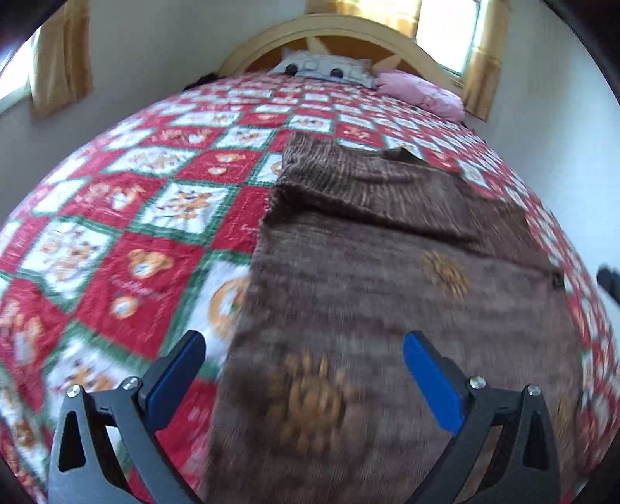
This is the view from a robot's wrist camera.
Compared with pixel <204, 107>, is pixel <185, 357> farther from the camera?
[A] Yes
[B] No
B
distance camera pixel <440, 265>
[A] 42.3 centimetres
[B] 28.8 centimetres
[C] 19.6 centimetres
C
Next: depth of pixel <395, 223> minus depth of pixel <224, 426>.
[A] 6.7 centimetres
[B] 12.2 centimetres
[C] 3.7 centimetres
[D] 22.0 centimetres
B
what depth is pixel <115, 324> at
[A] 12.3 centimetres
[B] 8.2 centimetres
A
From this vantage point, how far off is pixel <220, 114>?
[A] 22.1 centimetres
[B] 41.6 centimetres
B
